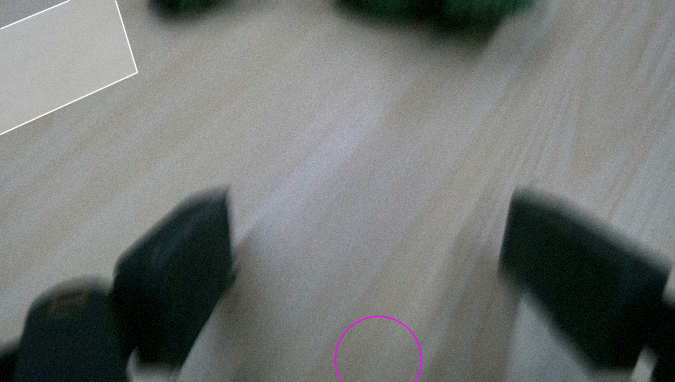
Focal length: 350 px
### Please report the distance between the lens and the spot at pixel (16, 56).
144 mm

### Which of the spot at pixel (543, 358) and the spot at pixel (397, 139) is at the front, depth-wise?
the spot at pixel (543, 358)

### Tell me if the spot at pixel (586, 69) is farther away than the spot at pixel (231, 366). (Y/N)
Y

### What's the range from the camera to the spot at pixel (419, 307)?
98 mm

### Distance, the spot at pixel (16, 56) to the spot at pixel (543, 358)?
222 mm

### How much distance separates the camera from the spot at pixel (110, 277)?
101 mm

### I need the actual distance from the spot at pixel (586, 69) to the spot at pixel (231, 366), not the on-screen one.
171 mm

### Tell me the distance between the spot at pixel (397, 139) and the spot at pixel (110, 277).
102 mm

